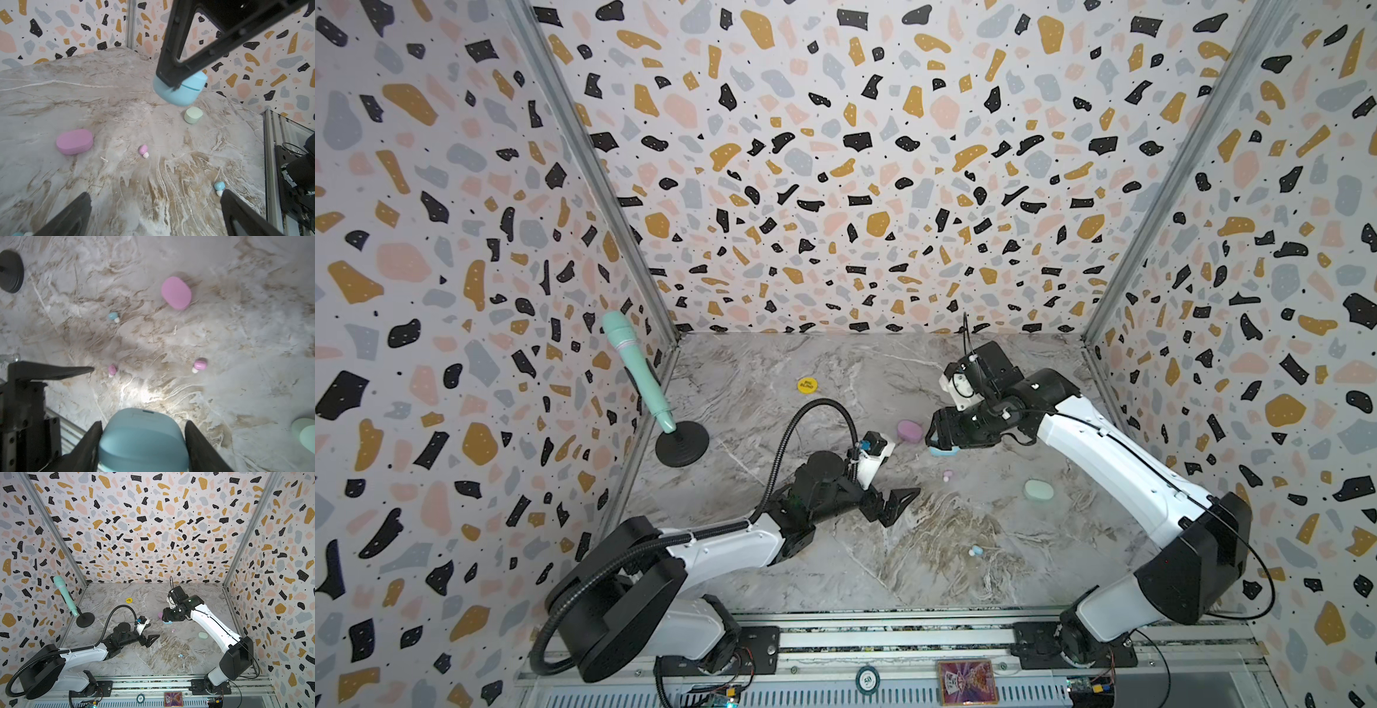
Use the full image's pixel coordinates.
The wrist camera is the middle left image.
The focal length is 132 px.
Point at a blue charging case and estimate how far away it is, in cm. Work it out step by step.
Pixel: (141, 440)
Opposite edges: (100, 439), (184, 439)
Apparent size = 184 - 100 = 84 px
Real size ~ 5.4 cm
Distance = focal length * real size / apparent size = 132 * 5.4 / 84 = 8.5 cm
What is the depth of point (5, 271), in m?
0.398
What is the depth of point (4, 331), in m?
0.454
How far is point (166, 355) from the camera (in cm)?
27.6
